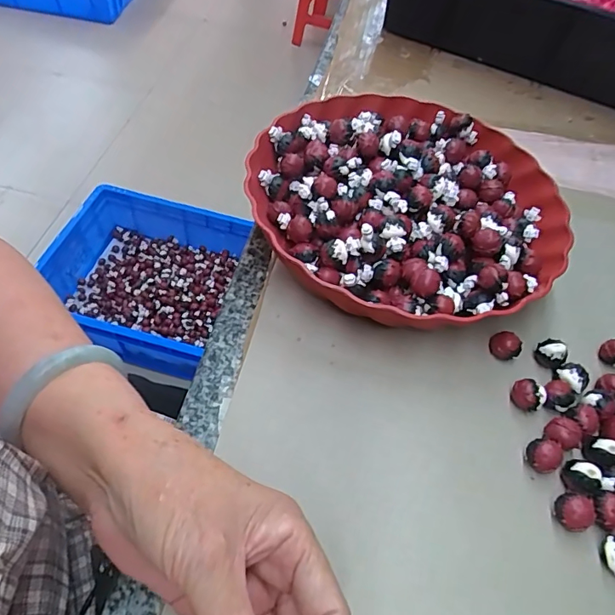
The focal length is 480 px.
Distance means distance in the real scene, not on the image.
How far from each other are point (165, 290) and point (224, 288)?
0.463 feet

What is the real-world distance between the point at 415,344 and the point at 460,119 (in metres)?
0.226

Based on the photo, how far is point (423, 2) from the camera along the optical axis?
63.5cm

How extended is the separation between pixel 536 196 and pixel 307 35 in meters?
2.159

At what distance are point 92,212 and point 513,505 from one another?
1252 millimetres

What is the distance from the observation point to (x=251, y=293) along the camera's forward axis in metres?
0.360

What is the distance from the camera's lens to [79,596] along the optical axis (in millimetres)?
272

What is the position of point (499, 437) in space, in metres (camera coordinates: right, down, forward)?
(0.123, 0.083, 0.305)

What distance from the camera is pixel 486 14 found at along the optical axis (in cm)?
58.2

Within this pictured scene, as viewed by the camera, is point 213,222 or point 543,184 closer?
point 543,184

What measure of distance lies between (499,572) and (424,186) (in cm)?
25.8

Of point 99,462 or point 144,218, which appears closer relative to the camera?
point 99,462

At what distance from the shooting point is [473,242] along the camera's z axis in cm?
34.0

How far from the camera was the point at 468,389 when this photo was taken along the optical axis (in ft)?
1.059

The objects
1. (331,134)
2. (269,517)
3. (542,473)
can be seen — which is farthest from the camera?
(331,134)

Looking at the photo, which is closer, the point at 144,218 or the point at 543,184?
the point at 543,184

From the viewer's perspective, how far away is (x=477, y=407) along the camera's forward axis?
1.039ft

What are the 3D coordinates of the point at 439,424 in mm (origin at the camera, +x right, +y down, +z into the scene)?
(84, 75, 305)

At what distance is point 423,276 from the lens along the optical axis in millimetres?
314

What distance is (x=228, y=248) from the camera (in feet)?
4.226

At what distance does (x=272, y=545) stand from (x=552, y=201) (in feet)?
1.133

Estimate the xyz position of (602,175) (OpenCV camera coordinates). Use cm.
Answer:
(30.6, -13.7, 49.2)

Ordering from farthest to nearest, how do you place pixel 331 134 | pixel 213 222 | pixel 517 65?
pixel 213 222, pixel 517 65, pixel 331 134
